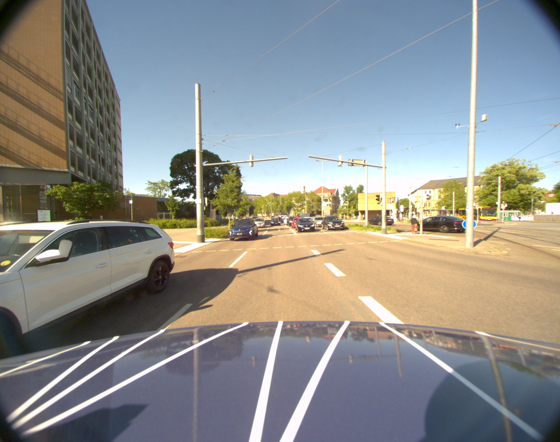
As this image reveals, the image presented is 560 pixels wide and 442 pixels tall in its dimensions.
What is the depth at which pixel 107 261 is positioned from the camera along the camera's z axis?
3.26m

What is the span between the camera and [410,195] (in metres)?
34.8

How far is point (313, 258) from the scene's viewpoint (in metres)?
8.28

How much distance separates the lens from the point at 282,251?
10.3 meters

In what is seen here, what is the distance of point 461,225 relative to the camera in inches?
455

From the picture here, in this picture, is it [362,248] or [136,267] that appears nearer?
[136,267]

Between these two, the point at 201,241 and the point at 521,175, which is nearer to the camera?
the point at 201,241

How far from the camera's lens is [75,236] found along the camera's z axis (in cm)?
297

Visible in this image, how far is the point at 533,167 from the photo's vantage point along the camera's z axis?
67.2 meters

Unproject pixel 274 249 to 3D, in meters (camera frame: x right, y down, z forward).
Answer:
(-0.34, 1.46, 10.74)

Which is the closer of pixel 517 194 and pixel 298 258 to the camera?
pixel 298 258

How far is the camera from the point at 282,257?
8.71 m

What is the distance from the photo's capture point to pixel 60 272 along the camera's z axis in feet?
8.06

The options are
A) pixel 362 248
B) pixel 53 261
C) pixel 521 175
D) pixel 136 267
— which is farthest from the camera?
pixel 521 175

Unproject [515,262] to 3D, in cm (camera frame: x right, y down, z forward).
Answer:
(755, 128, 633)

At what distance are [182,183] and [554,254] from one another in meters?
64.7

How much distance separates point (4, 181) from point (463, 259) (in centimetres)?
4151

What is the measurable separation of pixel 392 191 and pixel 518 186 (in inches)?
1986

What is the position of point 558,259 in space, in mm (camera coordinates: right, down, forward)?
(9464, 1251, 6713)

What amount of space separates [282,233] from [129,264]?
1697 cm

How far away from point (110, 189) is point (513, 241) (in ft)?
137

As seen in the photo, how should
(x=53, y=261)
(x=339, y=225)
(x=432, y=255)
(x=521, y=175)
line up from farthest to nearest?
(x=521, y=175) > (x=339, y=225) > (x=432, y=255) > (x=53, y=261)

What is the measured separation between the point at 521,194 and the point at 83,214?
113130 millimetres
